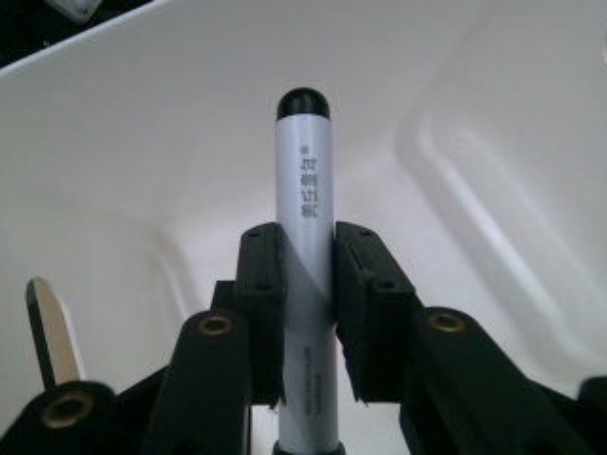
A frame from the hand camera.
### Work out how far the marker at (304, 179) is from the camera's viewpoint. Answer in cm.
9.7 centimetres

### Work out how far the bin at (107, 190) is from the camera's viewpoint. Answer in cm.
17.9 centimetres

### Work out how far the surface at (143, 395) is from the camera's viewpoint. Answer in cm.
6.2 centimetres

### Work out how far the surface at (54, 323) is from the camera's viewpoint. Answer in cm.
14.1 centimetres

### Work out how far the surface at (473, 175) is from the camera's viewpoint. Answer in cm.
25.3 centimetres

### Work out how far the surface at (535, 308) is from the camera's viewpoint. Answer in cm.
22.7 centimetres

